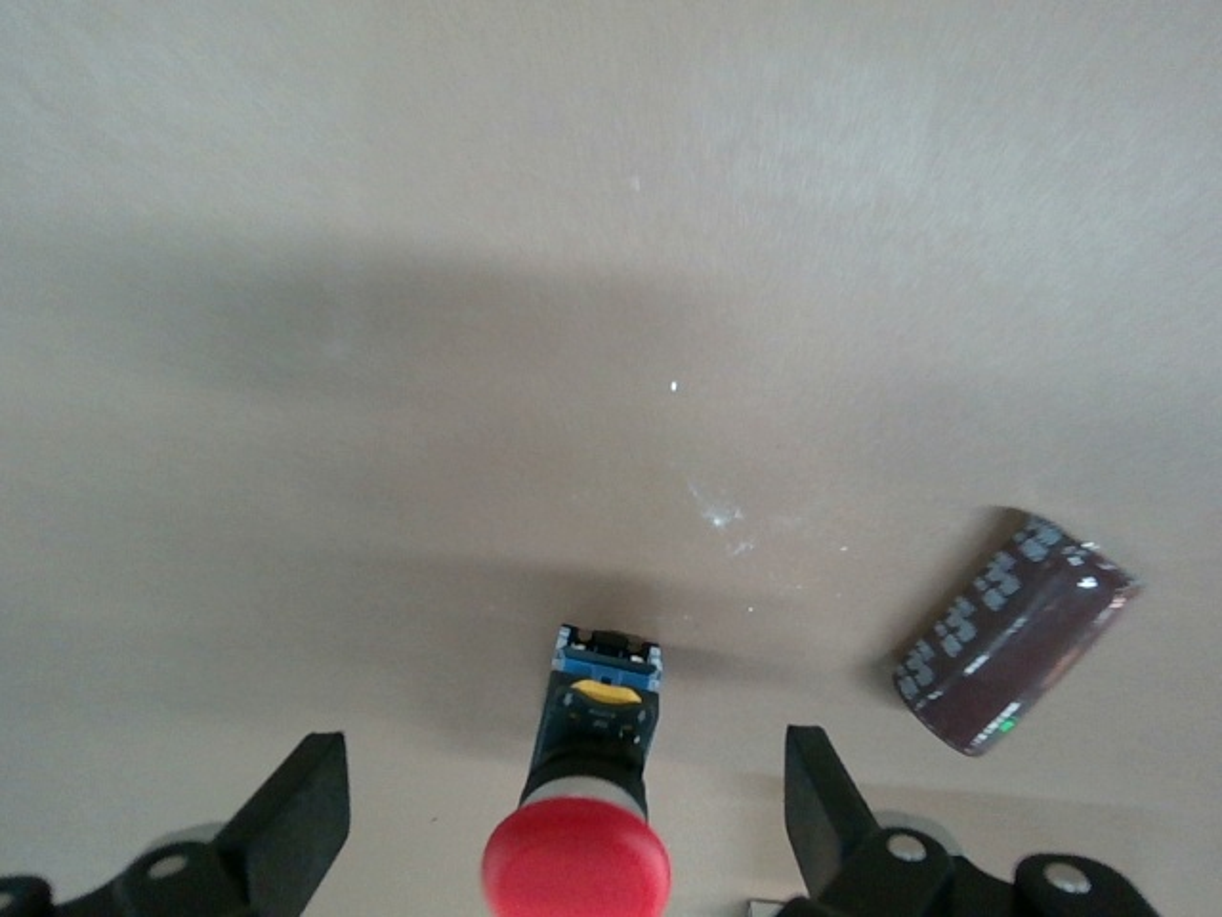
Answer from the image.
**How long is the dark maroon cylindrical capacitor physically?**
It's about 61 mm long.

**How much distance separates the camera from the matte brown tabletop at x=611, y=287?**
Somewhere near 186 mm.

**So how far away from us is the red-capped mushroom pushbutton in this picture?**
Looks like 146 mm.

